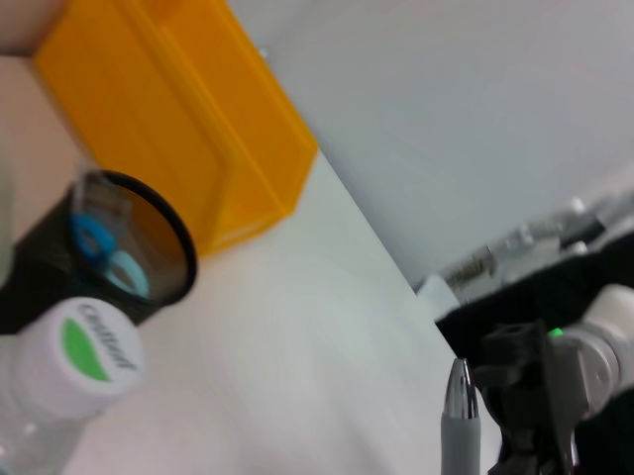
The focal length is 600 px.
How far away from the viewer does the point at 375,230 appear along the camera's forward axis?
89.5cm

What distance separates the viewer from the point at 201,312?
1.616ft

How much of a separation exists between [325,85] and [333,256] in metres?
0.281

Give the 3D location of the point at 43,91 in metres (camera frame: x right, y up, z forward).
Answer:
(-0.214, 0.119, 0.488)

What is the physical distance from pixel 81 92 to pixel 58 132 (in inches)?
1.42

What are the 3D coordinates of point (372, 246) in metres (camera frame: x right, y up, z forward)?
(0.086, -0.010, 0.824)

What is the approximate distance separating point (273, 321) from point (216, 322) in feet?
0.249

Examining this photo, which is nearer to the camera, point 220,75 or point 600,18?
point 220,75

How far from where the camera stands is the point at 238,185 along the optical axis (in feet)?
1.875

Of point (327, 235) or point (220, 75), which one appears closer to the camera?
point (220, 75)

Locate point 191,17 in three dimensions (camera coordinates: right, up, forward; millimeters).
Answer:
(-109, 205, 560)

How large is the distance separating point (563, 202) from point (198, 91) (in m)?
0.549

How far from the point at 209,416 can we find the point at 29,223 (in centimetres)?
18.4

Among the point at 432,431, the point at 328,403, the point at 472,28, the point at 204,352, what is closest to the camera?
the point at 204,352

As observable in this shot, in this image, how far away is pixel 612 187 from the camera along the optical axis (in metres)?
2.132

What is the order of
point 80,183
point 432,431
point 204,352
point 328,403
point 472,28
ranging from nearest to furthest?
1. point 80,183
2. point 204,352
3. point 328,403
4. point 432,431
5. point 472,28

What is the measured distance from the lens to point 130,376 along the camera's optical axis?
179mm

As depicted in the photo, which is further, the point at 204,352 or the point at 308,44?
the point at 308,44

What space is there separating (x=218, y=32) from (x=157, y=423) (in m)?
0.347

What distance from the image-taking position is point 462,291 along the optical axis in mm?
2489

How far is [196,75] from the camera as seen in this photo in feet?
1.873

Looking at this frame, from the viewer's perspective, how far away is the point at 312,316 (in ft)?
2.021

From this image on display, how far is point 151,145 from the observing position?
457 mm
